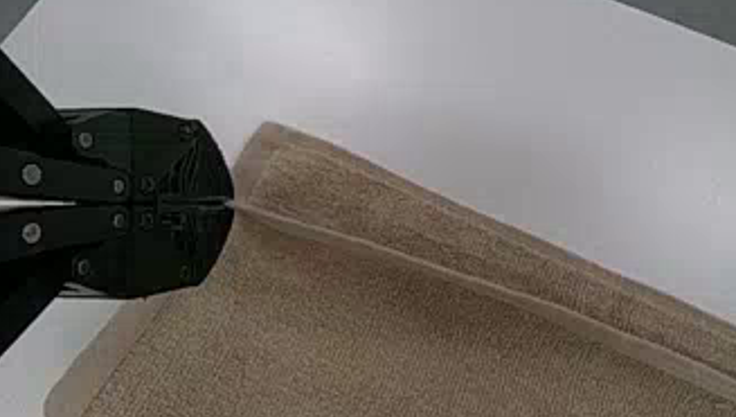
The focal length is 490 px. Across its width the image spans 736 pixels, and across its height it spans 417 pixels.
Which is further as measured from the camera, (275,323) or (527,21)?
(527,21)

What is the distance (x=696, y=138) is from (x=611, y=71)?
63 mm

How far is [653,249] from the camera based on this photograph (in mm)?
251

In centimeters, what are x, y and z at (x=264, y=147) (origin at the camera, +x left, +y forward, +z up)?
(5.4, 25.8, 3.2)

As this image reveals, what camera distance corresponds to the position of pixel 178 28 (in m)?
0.285

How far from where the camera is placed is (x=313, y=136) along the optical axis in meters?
0.265

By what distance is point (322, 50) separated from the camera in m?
0.283

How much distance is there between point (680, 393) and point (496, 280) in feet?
0.333

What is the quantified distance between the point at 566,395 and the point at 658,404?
0.144ft

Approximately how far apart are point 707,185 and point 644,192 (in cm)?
3.9

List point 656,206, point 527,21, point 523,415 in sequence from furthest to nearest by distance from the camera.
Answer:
point 527,21 → point 656,206 → point 523,415

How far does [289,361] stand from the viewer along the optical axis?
0.224 m

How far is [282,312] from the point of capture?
23.4cm

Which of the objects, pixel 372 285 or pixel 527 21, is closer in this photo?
pixel 372 285

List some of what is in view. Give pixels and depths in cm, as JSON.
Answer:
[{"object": "towel", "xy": [370, 350], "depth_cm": 23.0}]

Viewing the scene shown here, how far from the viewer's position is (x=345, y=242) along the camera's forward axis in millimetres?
241

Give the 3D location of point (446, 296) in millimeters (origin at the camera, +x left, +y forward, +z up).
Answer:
(-39, 237, -43)

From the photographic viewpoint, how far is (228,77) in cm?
27.6
